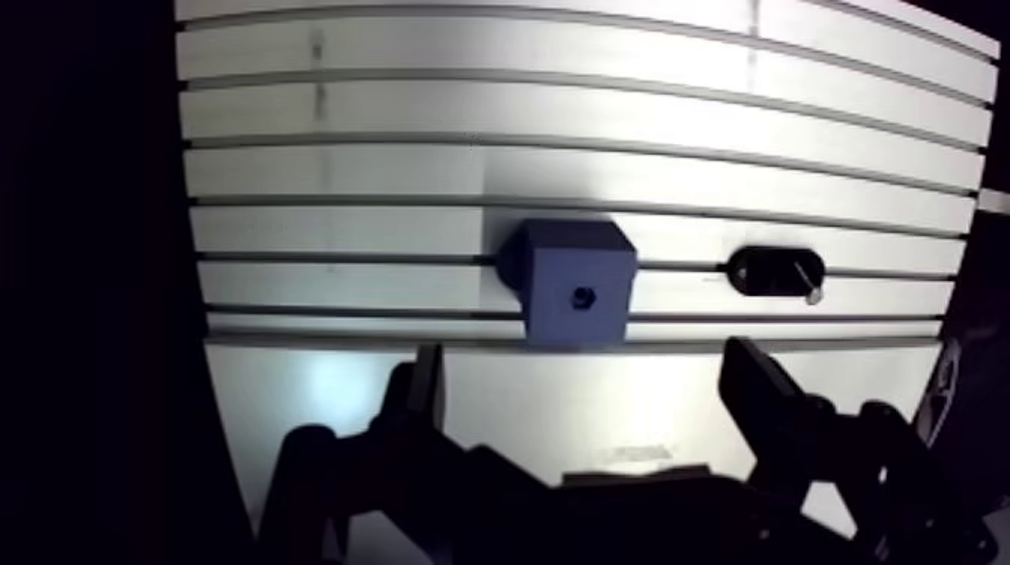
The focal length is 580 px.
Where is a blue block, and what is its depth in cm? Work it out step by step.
Location: (565, 263)
Edges: (566, 221), (566, 347)
Span in pixels = 347 - 221 = 126 px
True span ~ 9.6 cm
Depth = focal length * true span / span in pixels = 580 * 9.6 / 126 = 44.2 cm
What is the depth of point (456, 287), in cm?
48.2
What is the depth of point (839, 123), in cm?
42.9
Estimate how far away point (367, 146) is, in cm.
43.2
